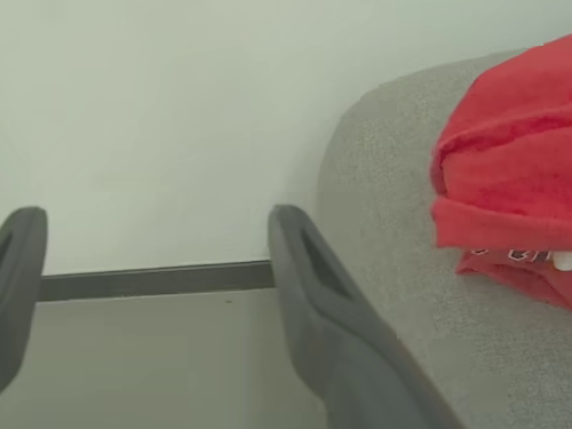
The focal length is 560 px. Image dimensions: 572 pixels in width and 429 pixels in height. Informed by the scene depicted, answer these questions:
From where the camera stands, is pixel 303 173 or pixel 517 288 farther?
pixel 303 173

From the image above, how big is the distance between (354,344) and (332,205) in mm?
359

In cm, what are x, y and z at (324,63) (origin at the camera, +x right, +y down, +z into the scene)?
(3.4, -14.1, 53.4)

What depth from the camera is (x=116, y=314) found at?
2.443 ft

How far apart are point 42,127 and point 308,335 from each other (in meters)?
0.567

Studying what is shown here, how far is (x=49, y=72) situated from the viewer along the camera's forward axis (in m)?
0.535

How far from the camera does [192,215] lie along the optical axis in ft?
2.172

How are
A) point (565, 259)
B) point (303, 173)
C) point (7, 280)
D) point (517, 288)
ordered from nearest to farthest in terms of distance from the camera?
1. point (7, 280)
2. point (565, 259)
3. point (517, 288)
4. point (303, 173)

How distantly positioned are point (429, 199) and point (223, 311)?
438mm

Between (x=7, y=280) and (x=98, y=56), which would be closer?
(x=7, y=280)

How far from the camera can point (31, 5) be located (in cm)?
48.8

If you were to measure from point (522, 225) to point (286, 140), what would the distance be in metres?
0.381

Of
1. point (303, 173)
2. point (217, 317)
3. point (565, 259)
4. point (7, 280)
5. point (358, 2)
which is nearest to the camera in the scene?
point (7, 280)

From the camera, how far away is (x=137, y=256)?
28.05 inches

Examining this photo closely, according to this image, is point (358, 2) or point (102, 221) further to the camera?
point (102, 221)

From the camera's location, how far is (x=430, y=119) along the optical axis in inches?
16.21

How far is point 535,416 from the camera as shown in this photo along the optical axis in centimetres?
24.3

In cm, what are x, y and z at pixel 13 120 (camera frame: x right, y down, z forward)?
(-29.6, -10.4, 57.2)

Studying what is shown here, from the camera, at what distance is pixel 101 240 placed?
2.274ft

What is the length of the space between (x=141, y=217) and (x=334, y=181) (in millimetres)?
303

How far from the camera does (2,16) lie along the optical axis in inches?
19.48

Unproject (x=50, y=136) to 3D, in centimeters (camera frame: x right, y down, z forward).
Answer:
(-25.8, -8.7, 58.5)

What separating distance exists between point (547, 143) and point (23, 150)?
53.7 cm
